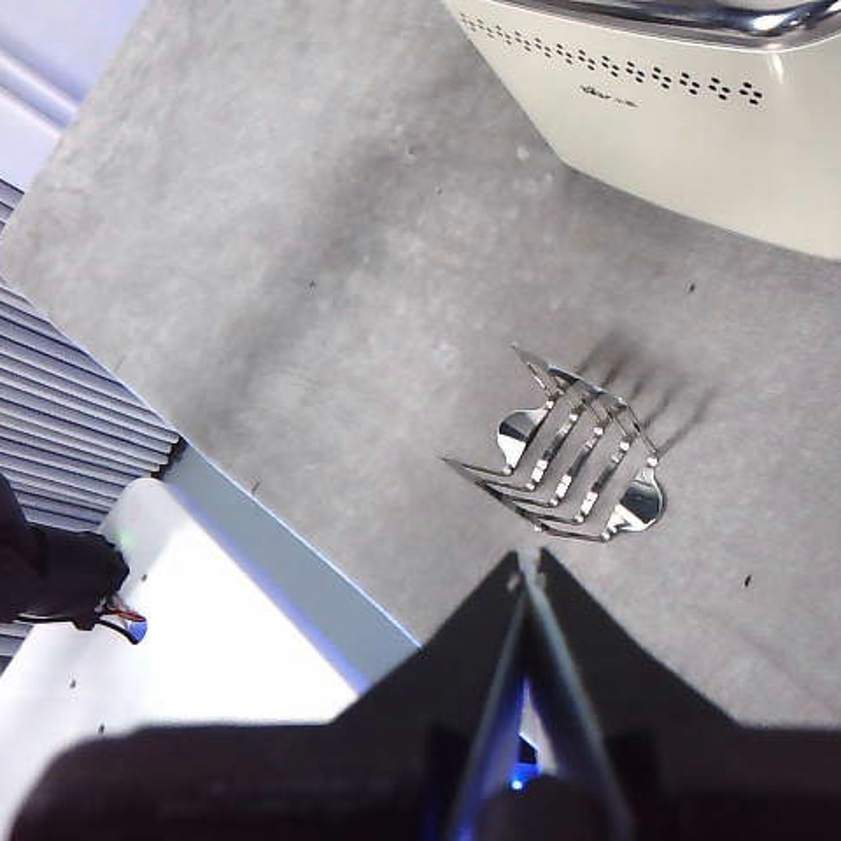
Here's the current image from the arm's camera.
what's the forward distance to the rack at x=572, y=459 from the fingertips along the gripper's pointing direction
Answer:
30.5 centimetres
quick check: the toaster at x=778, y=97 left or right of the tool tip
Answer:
right
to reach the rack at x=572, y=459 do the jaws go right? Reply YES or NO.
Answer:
YES
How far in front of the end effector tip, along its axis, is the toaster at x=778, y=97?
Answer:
20.3 centimetres
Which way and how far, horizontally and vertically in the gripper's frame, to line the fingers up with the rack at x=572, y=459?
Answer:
right 2.4 centimetres; down 11.3 centimetres
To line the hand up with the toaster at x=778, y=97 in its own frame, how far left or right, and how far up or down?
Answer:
right 8.9 centimetres; up 7.6 centimetres
